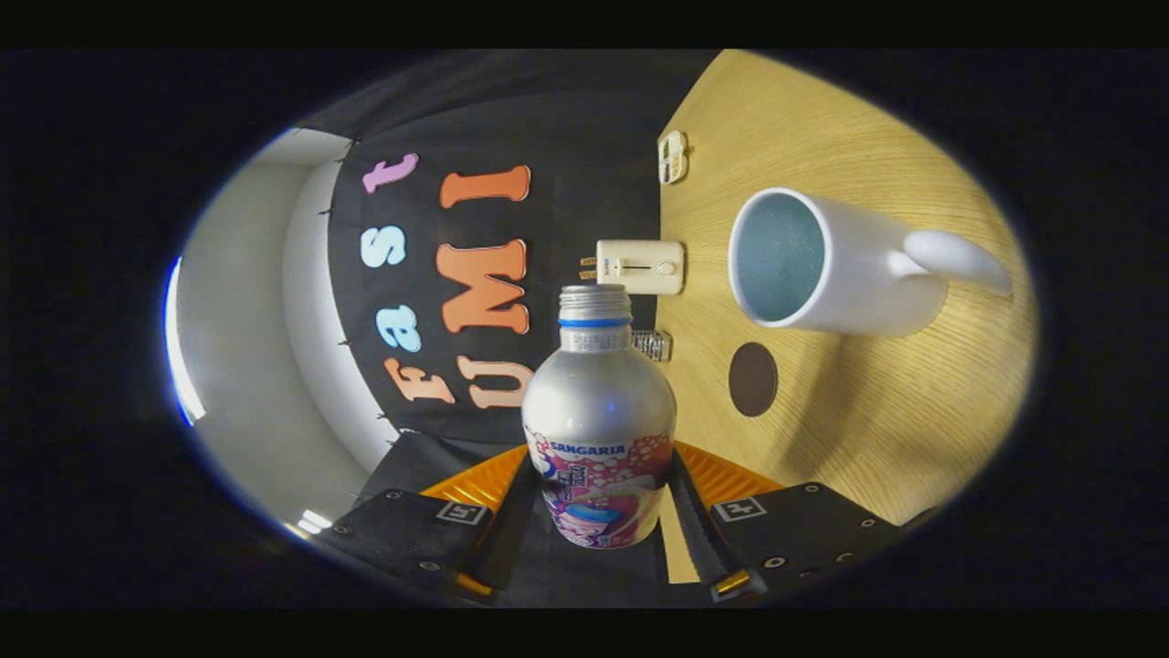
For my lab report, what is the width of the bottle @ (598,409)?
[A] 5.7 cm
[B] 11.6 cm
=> A
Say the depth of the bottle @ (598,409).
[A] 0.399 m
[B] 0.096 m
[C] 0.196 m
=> B
